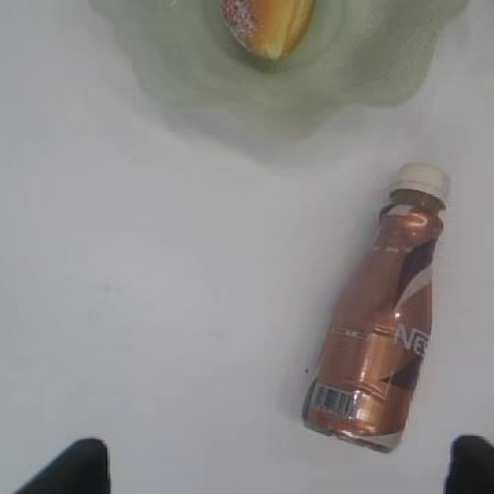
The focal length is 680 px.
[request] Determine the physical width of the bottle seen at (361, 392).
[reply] About 4.9 centimeters.
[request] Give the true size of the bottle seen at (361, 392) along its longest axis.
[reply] About 16.2 centimeters.
